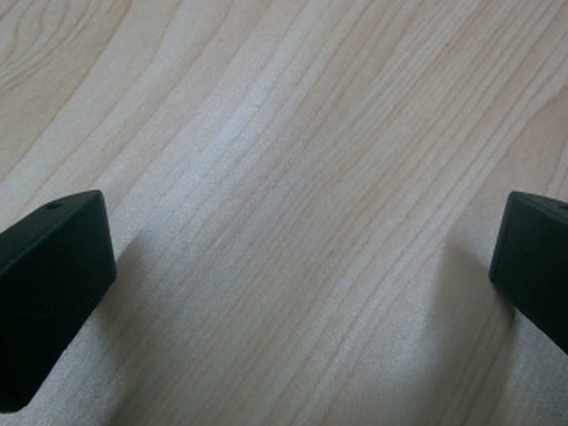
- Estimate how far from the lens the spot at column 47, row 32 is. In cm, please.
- 12.3 cm.
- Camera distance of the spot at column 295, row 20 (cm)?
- 12.8 cm.
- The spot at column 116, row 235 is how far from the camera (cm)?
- 9.7 cm.
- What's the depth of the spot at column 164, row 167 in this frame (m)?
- 0.105 m.
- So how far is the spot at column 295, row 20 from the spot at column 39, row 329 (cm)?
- 11.5 cm.
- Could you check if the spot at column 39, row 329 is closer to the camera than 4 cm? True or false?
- False.
